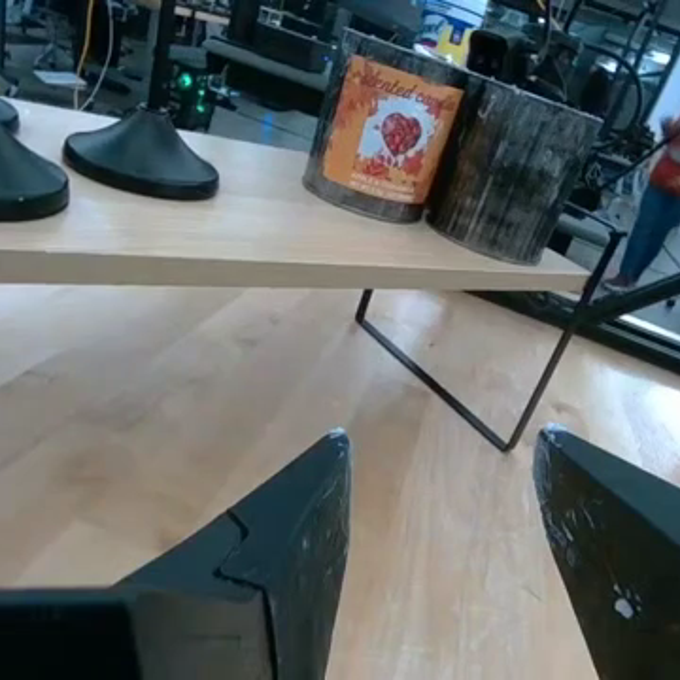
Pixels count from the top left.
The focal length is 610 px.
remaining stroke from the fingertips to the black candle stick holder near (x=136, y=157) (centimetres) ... 17.4
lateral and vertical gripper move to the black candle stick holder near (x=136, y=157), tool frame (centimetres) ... left 11.5, up 4.2
